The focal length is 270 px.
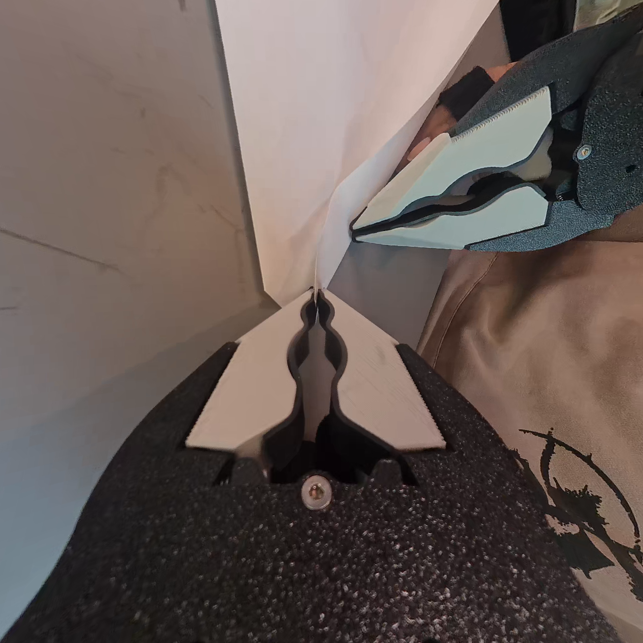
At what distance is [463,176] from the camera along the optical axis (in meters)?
0.137

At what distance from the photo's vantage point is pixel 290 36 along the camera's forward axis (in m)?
0.122

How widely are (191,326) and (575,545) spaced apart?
1.063 feet

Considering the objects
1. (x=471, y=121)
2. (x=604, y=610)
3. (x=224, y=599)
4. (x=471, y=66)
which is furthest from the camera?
(x=471, y=66)

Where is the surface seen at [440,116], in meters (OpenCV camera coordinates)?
(0.069, -0.119, 0.156)

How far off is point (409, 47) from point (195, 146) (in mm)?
186

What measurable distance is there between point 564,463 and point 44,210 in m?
0.349

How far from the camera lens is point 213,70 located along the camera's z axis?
3.99 inches

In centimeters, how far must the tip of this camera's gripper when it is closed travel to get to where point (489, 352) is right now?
21.7

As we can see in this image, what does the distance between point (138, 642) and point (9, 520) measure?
0.081 meters

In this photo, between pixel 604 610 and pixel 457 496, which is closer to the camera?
pixel 457 496

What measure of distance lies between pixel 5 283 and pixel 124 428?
5.7 centimetres

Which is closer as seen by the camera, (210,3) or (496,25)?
(210,3)

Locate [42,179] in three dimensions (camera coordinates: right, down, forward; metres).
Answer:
(-0.077, -0.039, 0.075)

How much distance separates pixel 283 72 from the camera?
0.402 ft

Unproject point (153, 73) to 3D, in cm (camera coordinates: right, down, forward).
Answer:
(-5.5, -8.2, 8.9)

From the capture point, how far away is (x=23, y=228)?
0.073 metres

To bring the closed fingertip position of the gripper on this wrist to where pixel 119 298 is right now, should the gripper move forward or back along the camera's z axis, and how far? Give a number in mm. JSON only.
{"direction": "back", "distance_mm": 62}

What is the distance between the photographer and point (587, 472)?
0.215 m

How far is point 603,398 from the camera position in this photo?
22.5 centimetres

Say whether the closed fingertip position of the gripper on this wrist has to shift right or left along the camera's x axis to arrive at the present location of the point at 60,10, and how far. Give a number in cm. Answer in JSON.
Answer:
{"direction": "left", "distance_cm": 7.0}

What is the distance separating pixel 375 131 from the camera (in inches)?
6.86

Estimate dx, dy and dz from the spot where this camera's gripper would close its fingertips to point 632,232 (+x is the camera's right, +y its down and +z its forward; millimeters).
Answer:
(318, -76, 123)

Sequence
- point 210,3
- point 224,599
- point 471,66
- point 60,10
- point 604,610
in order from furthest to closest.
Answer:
point 471,66, point 604,610, point 210,3, point 60,10, point 224,599

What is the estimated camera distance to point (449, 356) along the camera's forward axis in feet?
0.957

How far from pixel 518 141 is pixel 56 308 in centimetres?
19.6

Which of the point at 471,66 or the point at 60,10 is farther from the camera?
the point at 471,66
